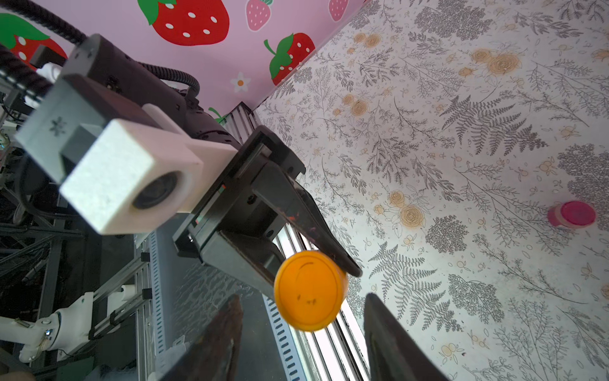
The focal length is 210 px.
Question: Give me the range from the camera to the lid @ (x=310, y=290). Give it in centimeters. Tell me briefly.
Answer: The camera is 10.0 cm from the lid @ (x=310, y=290).

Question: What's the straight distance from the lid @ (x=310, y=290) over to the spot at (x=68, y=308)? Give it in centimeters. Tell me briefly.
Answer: Around 106.1 cm.

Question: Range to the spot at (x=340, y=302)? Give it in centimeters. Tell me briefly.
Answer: 9.8 cm.

